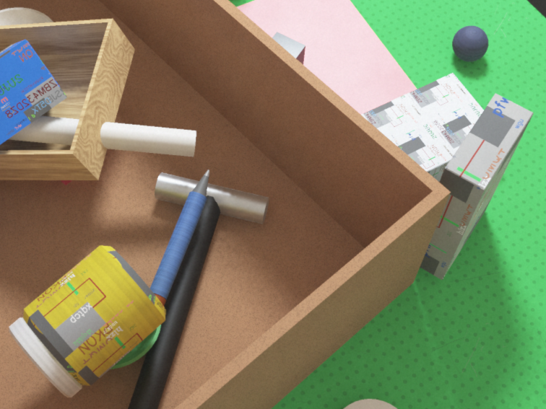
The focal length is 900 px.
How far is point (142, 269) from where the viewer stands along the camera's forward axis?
86.8 cm

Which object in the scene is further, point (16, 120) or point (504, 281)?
point (504, 281)

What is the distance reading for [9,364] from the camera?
815 mm

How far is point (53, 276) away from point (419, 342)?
1.152 feet

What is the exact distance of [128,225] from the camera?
0.892 m

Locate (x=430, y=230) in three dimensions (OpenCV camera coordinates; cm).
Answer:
(13.4, 2.2, 77.3)

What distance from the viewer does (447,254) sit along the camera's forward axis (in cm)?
83.8

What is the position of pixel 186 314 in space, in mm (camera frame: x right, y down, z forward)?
(-79, 101, 829)

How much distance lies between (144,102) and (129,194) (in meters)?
0.116

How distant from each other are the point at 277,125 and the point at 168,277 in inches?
7.27

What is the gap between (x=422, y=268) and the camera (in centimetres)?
88.5

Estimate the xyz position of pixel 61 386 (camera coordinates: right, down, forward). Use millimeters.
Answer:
(-167, 144, 716)

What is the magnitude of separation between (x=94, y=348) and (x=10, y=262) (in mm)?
195

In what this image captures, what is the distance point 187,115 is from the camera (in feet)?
3.155

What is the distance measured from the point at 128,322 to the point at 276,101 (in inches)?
10.08

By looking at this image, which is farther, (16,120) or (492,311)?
(492,311)

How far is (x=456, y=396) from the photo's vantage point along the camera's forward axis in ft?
2.693

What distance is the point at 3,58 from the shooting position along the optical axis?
31.50 inches

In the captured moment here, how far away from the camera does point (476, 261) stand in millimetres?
892

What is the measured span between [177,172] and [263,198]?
101 millimetres
